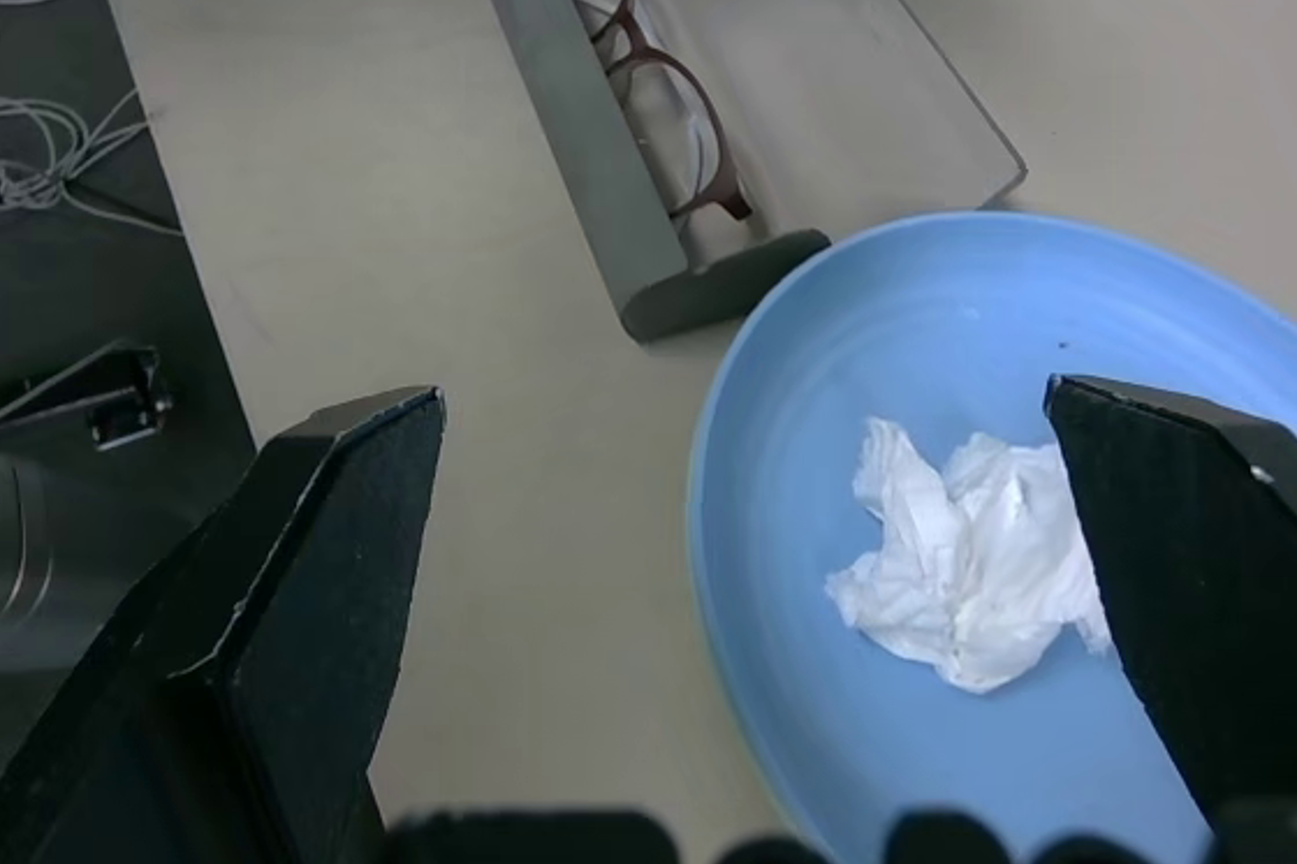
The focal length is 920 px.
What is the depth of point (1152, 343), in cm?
23.7
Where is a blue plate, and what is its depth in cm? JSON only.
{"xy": [934, 323], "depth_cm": 23.6}
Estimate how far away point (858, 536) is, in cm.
20.7
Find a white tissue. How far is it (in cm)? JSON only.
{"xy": [976, 577], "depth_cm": 18.4}
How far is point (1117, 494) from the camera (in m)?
0.087
